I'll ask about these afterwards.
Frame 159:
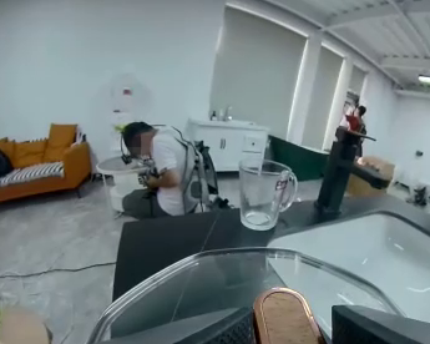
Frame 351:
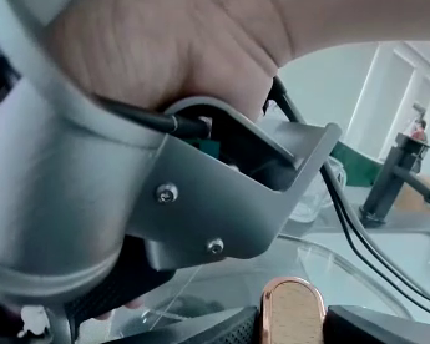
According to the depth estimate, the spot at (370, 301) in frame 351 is twelve centimetres from the camera.
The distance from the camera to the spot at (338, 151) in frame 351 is two hundred forty-one centimetres.
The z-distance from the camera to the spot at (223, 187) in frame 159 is two hundred fifty-two centimetres.
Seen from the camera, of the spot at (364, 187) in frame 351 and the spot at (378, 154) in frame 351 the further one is the spot at (378, 154) in frame 351.
